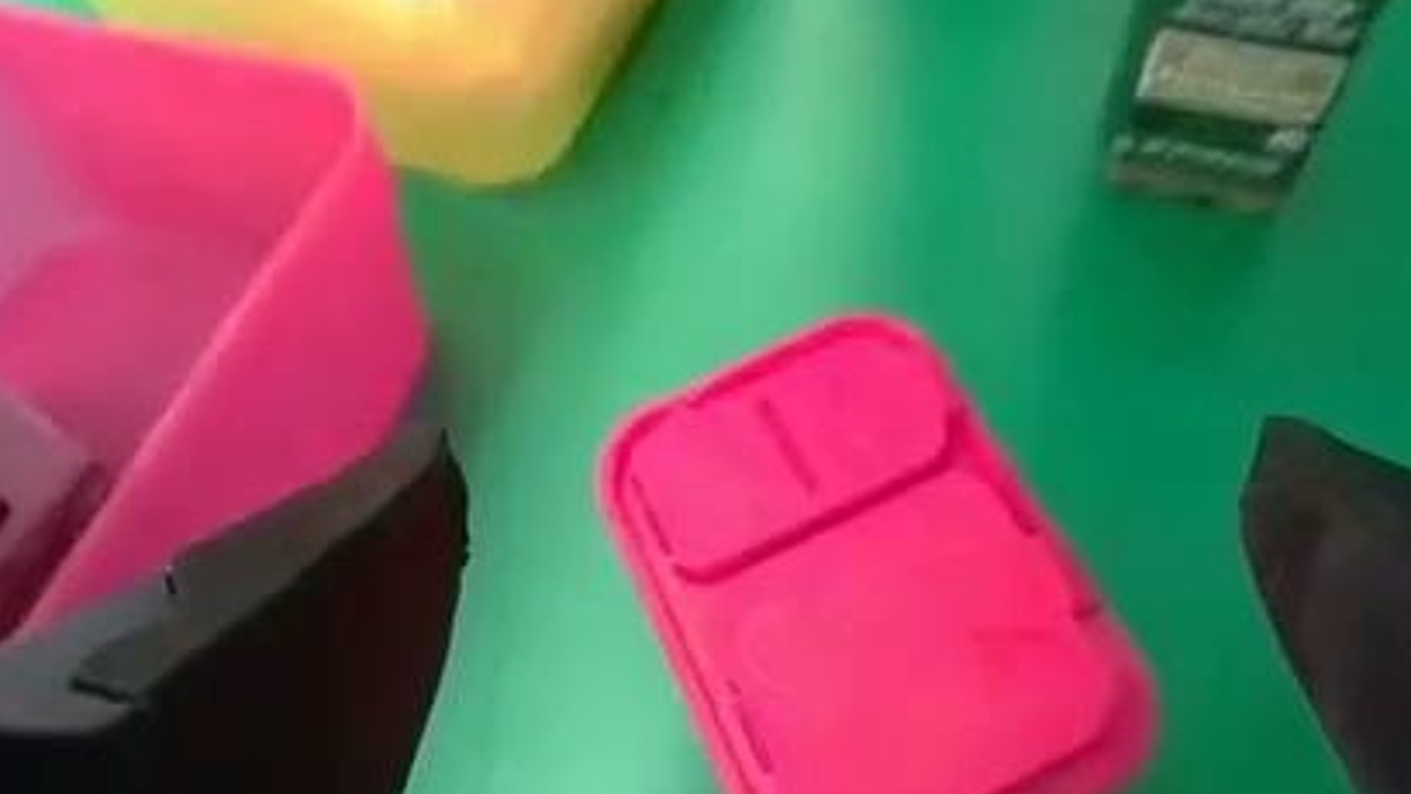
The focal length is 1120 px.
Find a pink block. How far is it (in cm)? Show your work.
Pixel: (867, 605)
Opposite edges: (688, 698), (1058, 530)
Size in pixels = sqrt((1058 - 688)**2 + (698 - 530)**2) = 406 px
Physical size ~ 4.7 cm
Depth = focal length * physical size / size in pixels = 1120 * 4.7 / 406 = 13.0 cm
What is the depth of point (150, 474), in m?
0.163
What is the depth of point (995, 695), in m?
0.120
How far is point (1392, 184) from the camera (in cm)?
26.3
